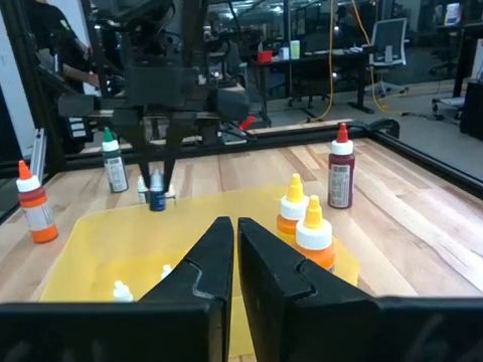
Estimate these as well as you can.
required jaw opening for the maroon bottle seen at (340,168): 3.4cm
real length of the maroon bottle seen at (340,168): 12.0cm
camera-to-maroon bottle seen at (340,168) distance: 44.8cm
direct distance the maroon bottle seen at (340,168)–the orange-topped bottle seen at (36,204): 42.1cm
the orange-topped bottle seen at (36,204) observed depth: 45.0cm
